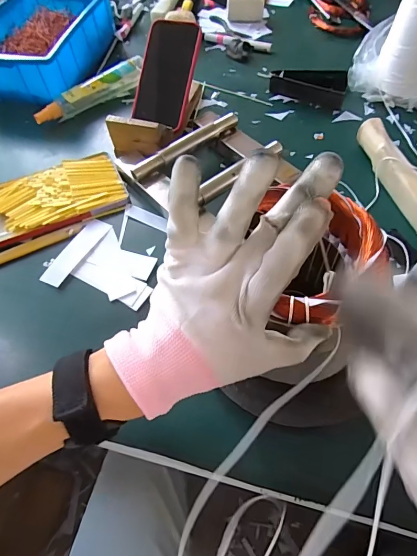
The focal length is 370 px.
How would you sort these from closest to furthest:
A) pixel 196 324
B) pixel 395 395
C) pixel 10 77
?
1. pixel 395 395
2. pixel 196 324
3. pixel 10 77

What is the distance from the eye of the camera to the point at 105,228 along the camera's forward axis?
492 mm

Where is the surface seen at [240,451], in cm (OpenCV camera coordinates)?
(2.4, 13.2, 28.4)

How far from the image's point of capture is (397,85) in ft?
1.90

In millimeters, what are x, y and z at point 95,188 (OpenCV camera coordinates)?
(-160, -128, 531)

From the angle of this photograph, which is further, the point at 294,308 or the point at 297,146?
the point at 297,146

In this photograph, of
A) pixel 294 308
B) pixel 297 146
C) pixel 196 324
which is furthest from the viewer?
pixel 297 146

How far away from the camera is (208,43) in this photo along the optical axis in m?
0.73

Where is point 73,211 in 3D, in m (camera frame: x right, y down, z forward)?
(-0.180, -0.089, 0.498)

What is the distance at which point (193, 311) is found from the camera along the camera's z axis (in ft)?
0.75

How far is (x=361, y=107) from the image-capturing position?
598 mm

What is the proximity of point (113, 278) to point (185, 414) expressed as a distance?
0.615 feet

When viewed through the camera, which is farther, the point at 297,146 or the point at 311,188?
the point at 297,146

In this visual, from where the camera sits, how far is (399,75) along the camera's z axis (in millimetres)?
570

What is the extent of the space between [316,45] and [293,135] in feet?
0.90

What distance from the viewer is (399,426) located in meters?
0.16

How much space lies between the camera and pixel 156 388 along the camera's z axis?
0.23m

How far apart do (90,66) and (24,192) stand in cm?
33.1

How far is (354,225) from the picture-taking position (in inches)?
11.42

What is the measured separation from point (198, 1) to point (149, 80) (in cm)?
41.7

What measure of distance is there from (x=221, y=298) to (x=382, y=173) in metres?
0.38

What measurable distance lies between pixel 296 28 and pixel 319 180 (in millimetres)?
727

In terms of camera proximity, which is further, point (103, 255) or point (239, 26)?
point (239, 26)
